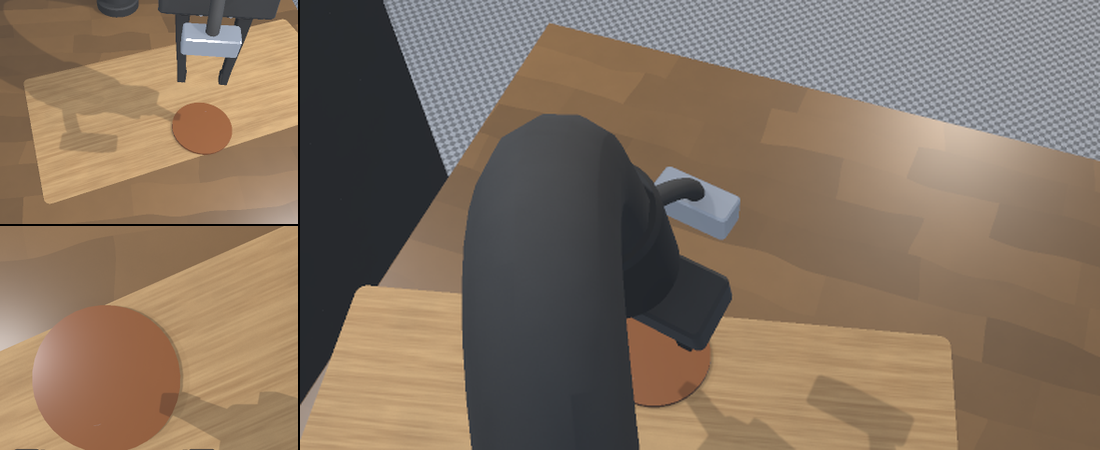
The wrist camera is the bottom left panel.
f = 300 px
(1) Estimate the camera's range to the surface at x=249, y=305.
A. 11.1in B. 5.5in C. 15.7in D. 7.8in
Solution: D.
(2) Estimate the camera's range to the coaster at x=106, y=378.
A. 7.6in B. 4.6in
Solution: A.
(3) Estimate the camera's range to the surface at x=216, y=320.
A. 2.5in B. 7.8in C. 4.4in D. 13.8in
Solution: B.
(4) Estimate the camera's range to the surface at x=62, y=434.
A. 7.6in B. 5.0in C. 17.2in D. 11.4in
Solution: A.
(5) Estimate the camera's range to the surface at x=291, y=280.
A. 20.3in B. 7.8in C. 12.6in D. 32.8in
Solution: B.
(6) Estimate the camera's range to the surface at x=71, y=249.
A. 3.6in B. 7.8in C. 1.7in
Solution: B.
